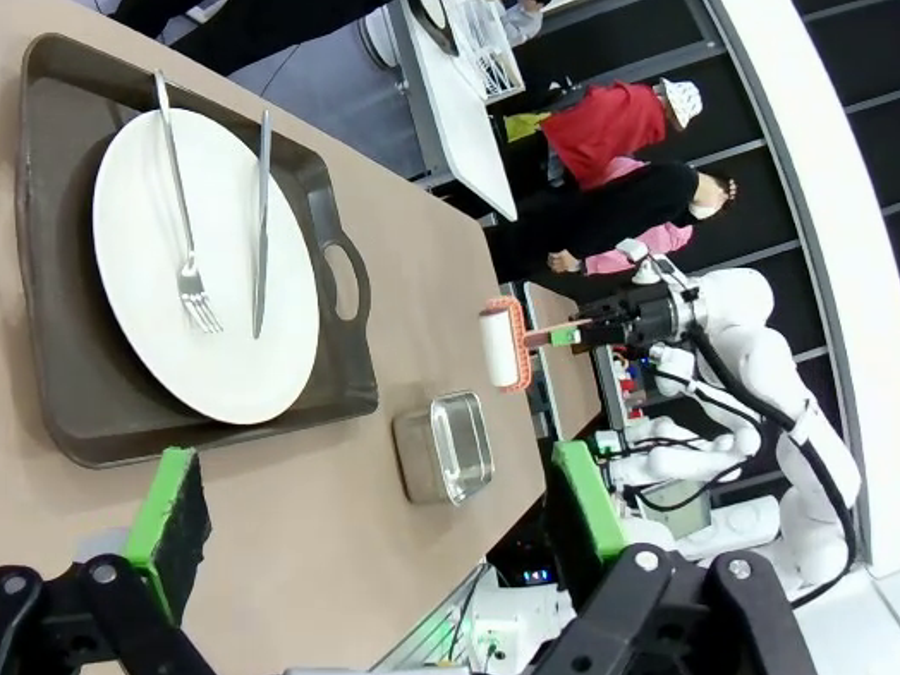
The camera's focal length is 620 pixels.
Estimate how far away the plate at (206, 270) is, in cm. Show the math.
Actual size ≈ 25.1 cm
Edge pixels: (132, 121), (279, 414)
Size in pixels = sqrt((279 - 132)^2 + (414 - 121)^2) = 328 px
Depth = focal length * actual size / size in pixels = 620 * 25.1 / 328 = 47.4 cm
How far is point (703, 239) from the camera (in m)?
3.954
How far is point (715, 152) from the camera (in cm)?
385.7
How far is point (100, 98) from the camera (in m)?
0.433
